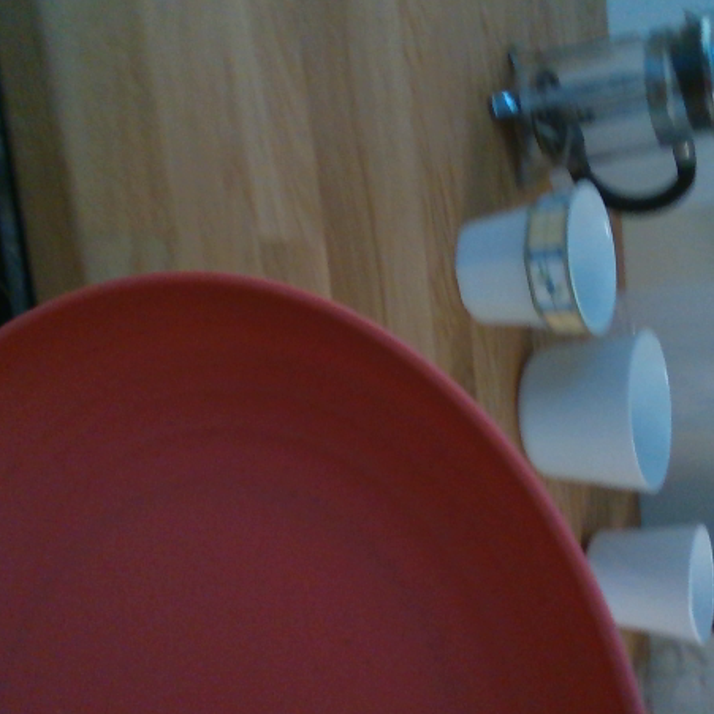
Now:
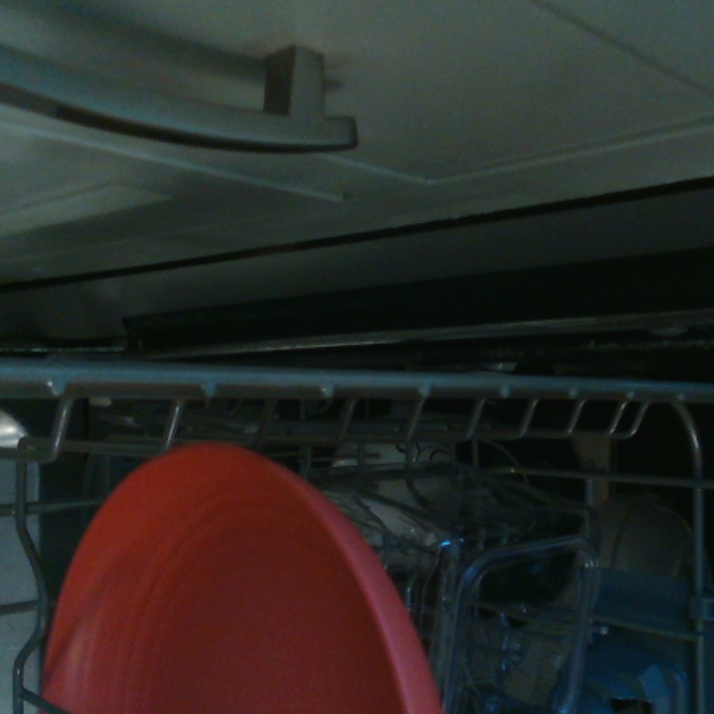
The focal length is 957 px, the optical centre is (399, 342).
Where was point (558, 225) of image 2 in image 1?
out of view
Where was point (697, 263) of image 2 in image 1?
out of view
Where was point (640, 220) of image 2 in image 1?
out of view
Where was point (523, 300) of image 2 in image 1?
out of view
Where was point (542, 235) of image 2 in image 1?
out of view
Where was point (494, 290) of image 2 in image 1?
out of view
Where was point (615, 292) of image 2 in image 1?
out of view
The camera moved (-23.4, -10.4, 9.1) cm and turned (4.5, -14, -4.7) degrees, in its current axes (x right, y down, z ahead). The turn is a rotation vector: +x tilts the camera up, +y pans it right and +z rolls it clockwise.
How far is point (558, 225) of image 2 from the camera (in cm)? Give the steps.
Same point in image 1: out of view, so can't triangulate
Estimated depth: about 41.1 cm
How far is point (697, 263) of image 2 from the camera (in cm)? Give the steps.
Same point in image 1: out of view, so can't triangulate
Estimated depth: about 38.3 cm
